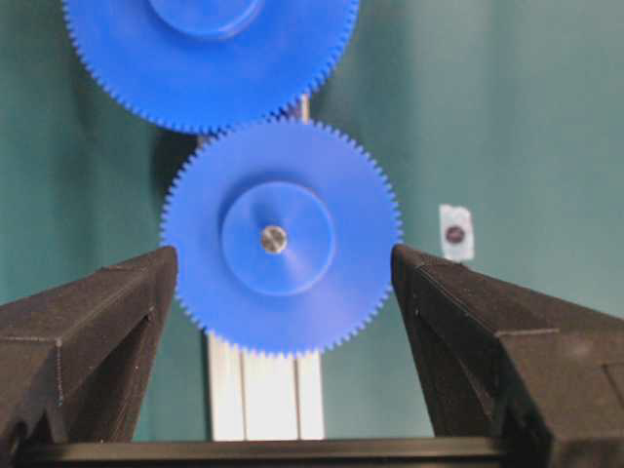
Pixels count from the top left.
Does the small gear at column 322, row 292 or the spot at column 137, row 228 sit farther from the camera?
The spot at column 137, row 228
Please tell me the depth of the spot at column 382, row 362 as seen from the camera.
364 mm
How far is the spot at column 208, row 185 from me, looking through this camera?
316 mm
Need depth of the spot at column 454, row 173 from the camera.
362 mm
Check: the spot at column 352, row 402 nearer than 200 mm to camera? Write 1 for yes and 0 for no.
0
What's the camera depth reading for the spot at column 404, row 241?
363 mm
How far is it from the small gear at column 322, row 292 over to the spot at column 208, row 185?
79 mm
